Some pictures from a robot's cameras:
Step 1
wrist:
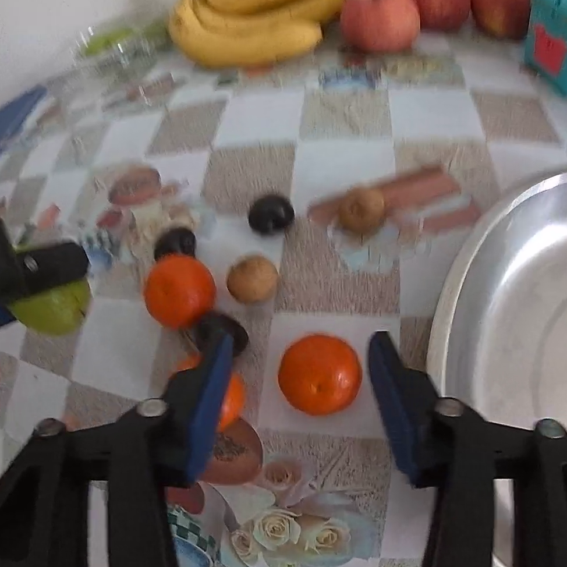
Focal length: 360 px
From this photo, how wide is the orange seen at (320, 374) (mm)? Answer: 36
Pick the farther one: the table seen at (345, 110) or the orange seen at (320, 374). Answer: table
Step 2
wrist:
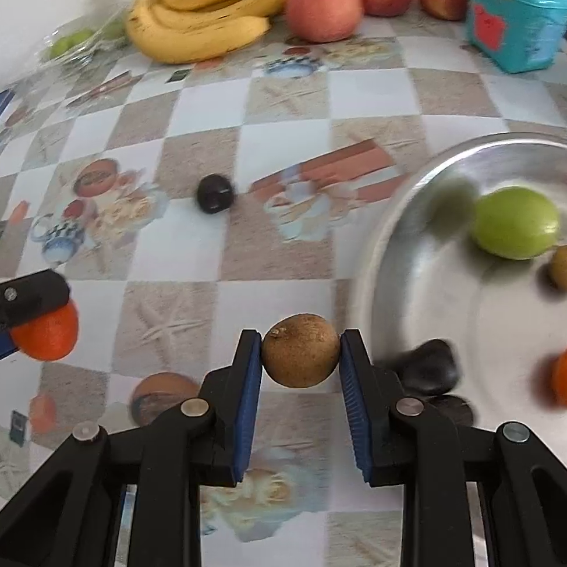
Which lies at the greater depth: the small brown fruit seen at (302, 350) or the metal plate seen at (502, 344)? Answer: metal plate
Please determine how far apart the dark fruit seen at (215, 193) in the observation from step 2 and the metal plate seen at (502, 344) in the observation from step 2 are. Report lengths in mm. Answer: 186
